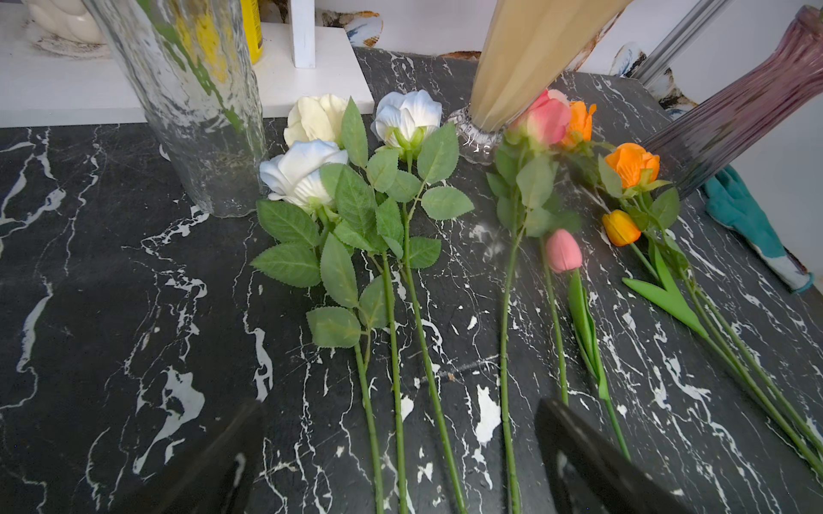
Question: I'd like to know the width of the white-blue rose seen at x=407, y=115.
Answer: The width of the white-blue rose seen at x=407, y=115 is 6.4 centimeters.

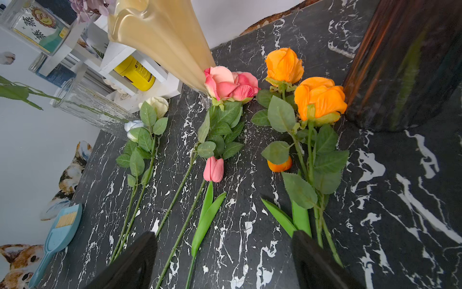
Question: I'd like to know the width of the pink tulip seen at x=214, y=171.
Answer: The width of the pink tulip seen at x=214, y=171 is 3.4 centimeters.

